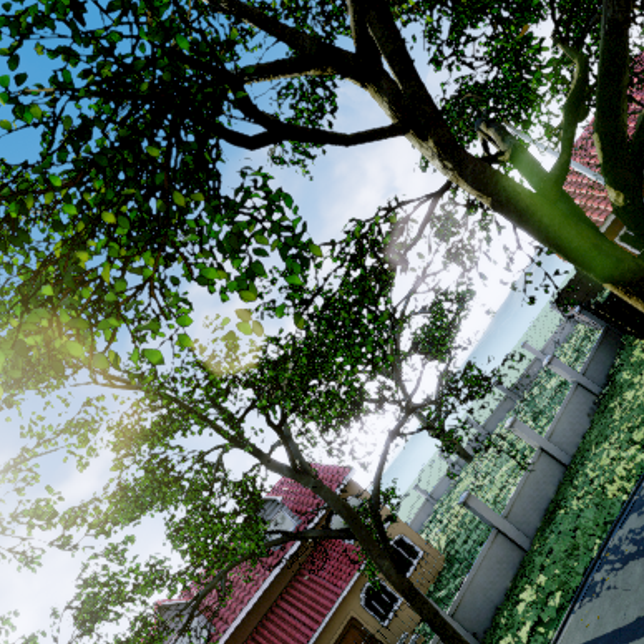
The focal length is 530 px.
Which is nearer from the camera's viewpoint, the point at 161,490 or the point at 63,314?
the point at 63,314

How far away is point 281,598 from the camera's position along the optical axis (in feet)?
83.0

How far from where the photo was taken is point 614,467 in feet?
51.7

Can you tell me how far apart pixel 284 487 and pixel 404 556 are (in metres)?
8.02

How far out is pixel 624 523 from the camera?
515 inches

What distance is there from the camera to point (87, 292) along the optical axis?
5.67m

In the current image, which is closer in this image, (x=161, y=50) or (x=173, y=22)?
(x=173, y=22)

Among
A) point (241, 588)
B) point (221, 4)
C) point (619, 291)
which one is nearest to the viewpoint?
point (619, 291)

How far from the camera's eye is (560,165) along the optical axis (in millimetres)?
5534

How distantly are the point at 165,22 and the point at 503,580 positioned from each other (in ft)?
60.0

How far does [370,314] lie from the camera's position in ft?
26.2

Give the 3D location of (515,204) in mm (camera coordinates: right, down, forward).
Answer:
(2022, -1243, 5526)

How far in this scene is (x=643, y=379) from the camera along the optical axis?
60.5 ft

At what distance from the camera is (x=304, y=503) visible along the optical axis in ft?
94.0

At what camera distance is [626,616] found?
1049 cm

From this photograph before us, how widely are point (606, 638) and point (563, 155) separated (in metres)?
9.83

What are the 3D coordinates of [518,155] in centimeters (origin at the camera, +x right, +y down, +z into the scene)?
(254, -218, 679)

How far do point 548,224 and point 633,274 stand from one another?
38.7 inches

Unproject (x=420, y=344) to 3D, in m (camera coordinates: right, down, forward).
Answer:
(3.38, 0.70, 18.31)

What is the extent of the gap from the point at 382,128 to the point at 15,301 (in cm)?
449

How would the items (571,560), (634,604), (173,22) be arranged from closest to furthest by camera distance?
(173,22) < (634,604) < (571,560)

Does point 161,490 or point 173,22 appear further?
point 161,490

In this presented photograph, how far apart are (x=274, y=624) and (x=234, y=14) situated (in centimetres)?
2457
